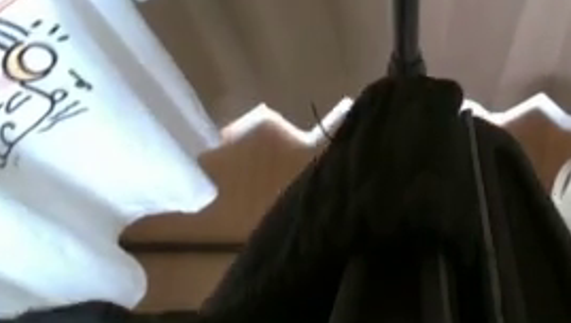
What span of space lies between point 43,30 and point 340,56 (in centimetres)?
69.3

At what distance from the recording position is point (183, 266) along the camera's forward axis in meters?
1.383

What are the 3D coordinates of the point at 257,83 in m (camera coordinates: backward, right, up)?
(-1.326, -0.043, 0.145)

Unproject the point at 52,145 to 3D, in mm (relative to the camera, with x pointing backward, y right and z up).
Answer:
(-847, -261, 18)

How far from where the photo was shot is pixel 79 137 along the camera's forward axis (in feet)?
2.779

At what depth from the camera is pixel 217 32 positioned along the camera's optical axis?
3.879 ft

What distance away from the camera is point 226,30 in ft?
3.844

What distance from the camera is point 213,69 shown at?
128.9 cm

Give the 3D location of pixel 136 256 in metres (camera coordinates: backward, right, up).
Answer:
(-1.412, -0.279, -0.184)

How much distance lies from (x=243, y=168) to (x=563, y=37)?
27.02 inches

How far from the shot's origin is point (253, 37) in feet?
3.852

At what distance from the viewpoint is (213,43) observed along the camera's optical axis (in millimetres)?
1212

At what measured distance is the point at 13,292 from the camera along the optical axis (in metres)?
0.905

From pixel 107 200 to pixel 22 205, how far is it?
0.179 metres

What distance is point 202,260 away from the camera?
54.41 inches
